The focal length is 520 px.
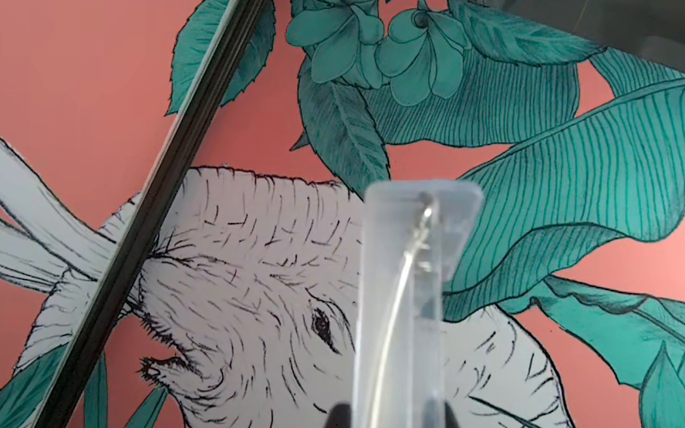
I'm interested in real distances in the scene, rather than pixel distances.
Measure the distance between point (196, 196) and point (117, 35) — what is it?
9.87 inches

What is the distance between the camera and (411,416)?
0.265ft

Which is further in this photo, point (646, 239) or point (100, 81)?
point (100, 81)

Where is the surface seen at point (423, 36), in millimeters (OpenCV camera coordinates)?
(116, -237, 701)

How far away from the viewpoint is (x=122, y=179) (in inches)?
30.64

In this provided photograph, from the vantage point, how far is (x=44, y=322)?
0.778 metres

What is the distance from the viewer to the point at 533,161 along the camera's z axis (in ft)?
2.093

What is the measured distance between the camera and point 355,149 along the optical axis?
0.728m

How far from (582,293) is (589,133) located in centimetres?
18.2

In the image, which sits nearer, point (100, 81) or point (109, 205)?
point (100, 81)

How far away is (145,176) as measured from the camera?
0.812m

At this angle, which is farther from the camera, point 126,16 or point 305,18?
point 305,18

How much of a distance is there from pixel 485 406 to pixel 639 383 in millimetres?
177

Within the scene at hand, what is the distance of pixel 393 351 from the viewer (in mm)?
84

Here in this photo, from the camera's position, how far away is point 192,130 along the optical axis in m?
0.812

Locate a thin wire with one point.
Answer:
(387, 342)

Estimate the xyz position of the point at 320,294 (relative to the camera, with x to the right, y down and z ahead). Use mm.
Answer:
(-27, 97, 734)

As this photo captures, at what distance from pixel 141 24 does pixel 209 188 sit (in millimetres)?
243
